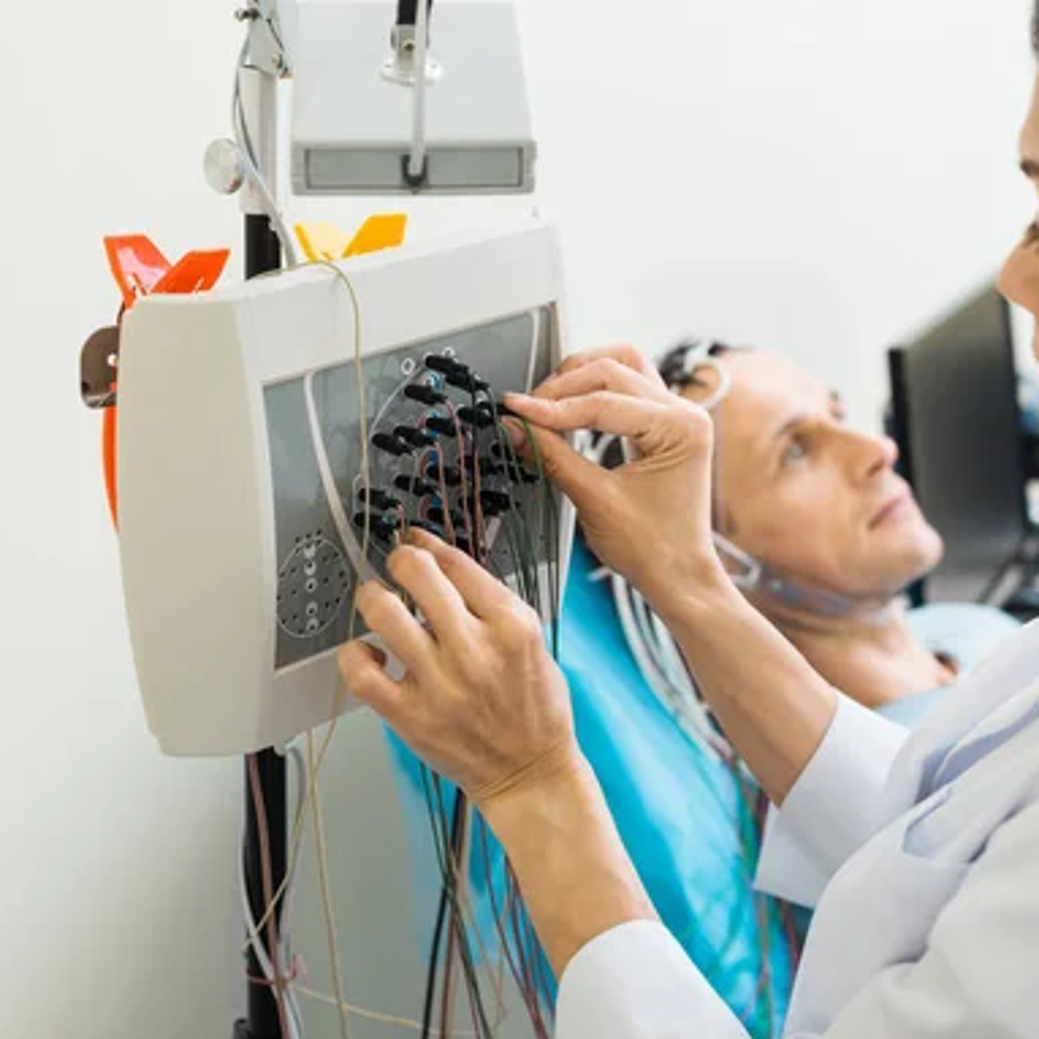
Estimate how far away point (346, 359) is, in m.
1.065
